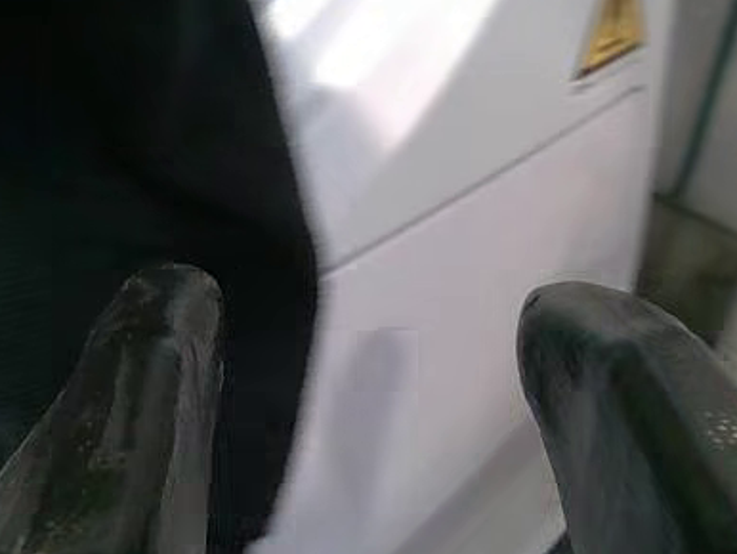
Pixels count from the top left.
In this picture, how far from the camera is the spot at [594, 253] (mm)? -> Estimated at 281 millimetres.
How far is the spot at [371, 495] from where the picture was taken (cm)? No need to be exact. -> 22 centimetres from the camera.
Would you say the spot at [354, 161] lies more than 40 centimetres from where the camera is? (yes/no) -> no
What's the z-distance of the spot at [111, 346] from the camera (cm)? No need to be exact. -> It's about 7 centimetres away.
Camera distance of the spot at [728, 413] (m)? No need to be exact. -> Depth: 0.07 metres.
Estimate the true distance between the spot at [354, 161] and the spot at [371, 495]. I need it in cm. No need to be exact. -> I'd say 10 centimetres.
